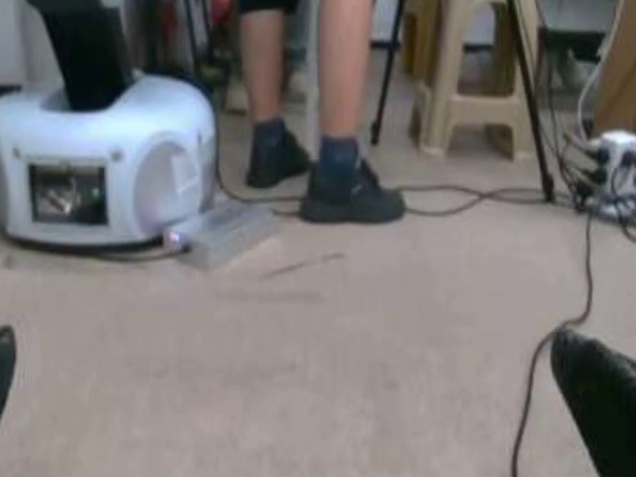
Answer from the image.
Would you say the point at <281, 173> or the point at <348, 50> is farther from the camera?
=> The point at <281, 173>.
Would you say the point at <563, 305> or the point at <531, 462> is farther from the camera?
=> The point at <563, 305>.
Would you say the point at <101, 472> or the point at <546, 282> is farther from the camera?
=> The point at <546, 282>.
